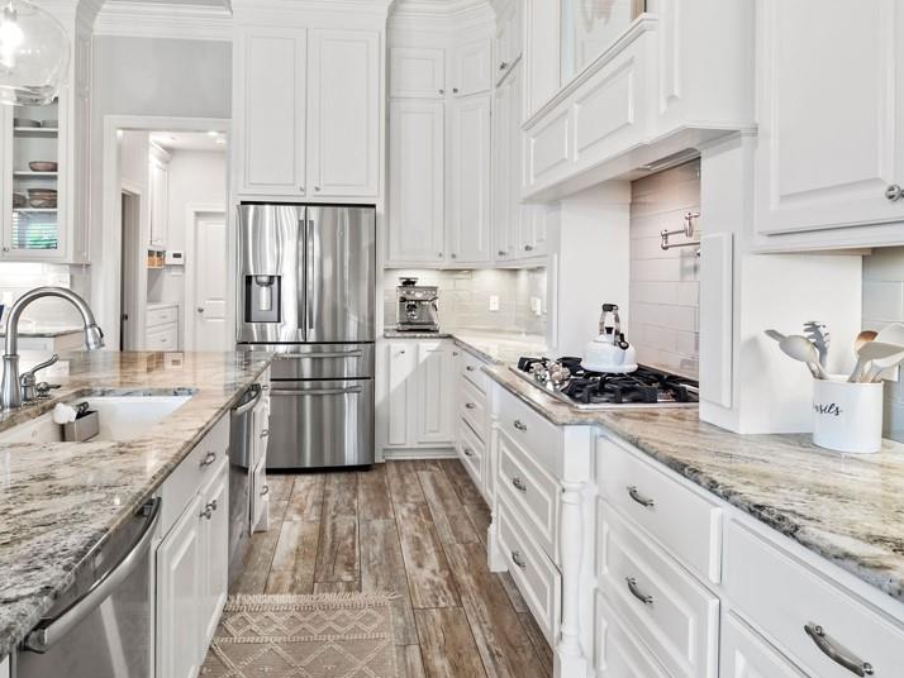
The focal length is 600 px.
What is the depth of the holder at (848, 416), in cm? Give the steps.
Endpoints: (848, 380), (848, 454)
Actual size: about 18.7 cm
Apparent size = 454 - 380 = 74 px
Distance = focal length * actual size / apparent size = 600 * 18.7 / 74 = 151.6 cm
